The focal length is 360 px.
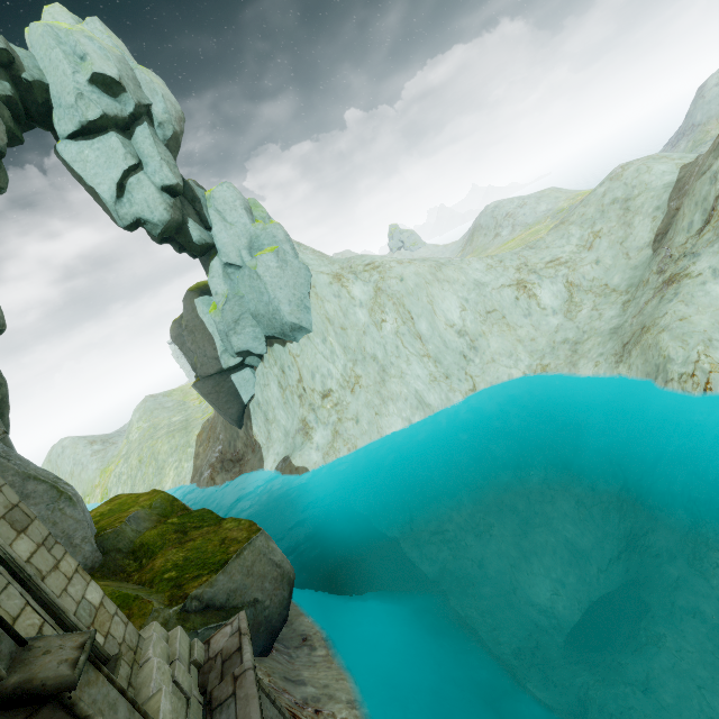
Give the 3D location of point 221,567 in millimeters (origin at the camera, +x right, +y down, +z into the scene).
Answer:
(-3738, 5661, 9766)

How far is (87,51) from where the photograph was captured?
17.9 m

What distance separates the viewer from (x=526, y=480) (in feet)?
64.2

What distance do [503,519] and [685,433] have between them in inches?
360

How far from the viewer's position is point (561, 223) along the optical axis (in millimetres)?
24734

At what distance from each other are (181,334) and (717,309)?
106 feet

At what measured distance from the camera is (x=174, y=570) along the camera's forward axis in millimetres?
10023

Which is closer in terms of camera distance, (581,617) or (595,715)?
(595,715)

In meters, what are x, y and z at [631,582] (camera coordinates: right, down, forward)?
(11.51, 9.42, 15.19)

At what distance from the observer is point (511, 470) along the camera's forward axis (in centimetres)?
2022

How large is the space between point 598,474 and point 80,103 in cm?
3122

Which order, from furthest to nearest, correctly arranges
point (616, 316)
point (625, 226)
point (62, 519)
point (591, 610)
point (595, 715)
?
point (625, 226)
point (616, 316)
point (591, 610)
point (595, 715)
point (62, 519)

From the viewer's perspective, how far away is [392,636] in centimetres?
1295

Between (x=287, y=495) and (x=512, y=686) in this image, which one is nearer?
(x=512, y=686)

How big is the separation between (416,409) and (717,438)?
13514mm

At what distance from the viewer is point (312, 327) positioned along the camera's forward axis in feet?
84.1

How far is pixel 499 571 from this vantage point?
58.9 ft

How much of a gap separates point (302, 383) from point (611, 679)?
67.9 feet

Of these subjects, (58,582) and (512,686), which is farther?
(512,686)

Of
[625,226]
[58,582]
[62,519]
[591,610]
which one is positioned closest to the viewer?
[58,582]

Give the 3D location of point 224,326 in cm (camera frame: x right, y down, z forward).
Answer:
(-958, -235, 2545)

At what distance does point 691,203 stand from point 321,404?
22455 mm

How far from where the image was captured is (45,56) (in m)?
17.8
